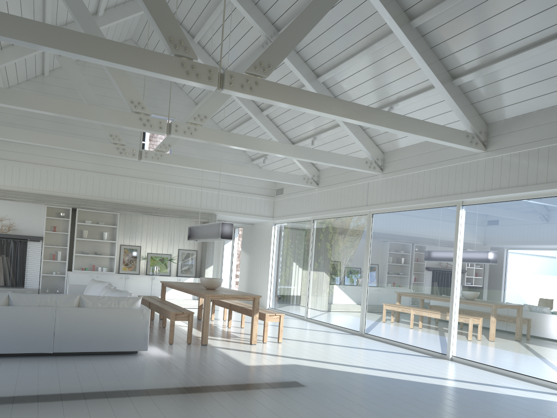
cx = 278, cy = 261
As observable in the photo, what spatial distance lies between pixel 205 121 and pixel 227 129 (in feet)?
16.2

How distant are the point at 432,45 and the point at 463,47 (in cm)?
44

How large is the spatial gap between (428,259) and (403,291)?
79 cm

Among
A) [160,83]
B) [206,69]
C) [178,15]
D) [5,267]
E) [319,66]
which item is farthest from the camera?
[160,83]

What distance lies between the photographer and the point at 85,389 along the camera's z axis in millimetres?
4395

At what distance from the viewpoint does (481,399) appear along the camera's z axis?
5.05 m

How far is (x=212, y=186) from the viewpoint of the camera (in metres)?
12.3

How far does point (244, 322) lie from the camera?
9.15 m

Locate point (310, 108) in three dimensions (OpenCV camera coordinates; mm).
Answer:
(376, -1783, 5568)

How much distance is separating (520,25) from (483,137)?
169 centimetres

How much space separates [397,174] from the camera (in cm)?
854

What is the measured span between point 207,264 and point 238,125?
3526mm

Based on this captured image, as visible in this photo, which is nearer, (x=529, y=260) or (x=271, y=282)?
(x=529, y=260)

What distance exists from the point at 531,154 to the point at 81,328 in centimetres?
605

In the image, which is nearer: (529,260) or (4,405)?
(4,405)

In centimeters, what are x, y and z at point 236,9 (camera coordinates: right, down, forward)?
(-72, -428, 815)

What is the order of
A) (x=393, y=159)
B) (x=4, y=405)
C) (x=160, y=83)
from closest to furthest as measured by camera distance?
(x=4, y=405) → (x=393, y=159) → (x=160, y=83)

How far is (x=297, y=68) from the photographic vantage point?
808cm

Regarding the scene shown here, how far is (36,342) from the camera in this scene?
18.0 ft

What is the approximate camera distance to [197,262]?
12.5 metres

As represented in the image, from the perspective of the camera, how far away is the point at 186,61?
4.91 m

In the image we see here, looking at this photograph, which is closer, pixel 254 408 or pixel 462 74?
pixel 254 408

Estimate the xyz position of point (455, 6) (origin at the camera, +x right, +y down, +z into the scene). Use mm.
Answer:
(2101, -3023, 5690)
